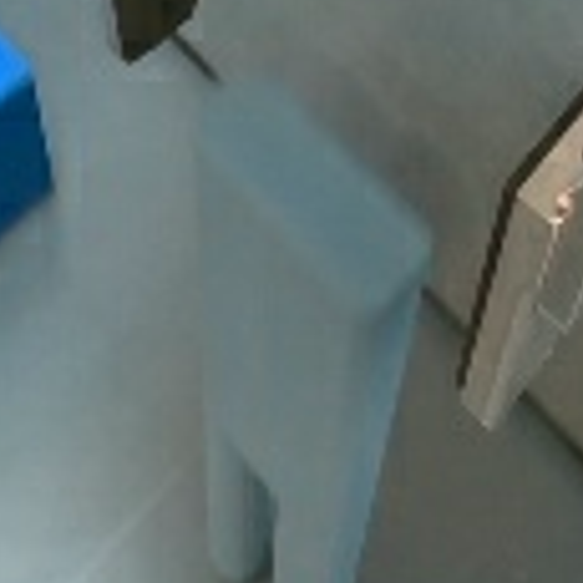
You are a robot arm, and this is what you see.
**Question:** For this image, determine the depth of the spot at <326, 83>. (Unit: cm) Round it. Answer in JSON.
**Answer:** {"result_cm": 35}

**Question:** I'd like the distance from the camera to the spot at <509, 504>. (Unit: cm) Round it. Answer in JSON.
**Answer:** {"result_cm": 29}

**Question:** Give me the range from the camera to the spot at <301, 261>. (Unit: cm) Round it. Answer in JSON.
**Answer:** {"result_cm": 15}

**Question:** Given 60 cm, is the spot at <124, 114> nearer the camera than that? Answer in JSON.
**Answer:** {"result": true}

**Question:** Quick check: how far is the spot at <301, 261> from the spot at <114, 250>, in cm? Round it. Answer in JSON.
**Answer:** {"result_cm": 21}

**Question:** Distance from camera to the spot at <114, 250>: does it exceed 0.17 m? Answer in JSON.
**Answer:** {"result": true}

